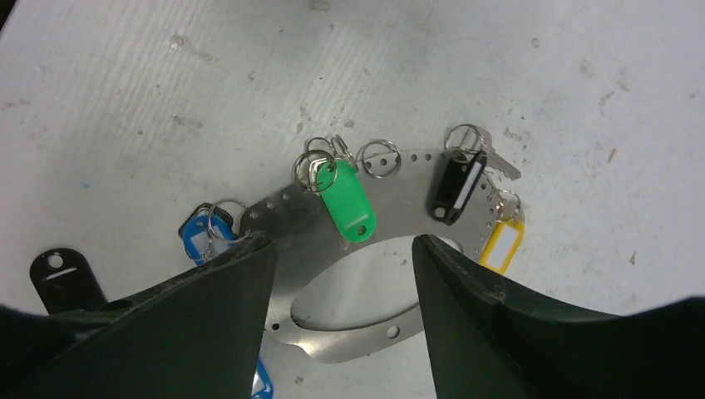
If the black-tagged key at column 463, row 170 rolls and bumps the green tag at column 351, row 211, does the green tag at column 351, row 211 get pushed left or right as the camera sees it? Left.
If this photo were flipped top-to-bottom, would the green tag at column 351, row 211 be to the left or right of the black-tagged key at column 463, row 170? Left.
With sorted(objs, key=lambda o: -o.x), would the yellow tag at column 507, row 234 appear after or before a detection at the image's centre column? Before.
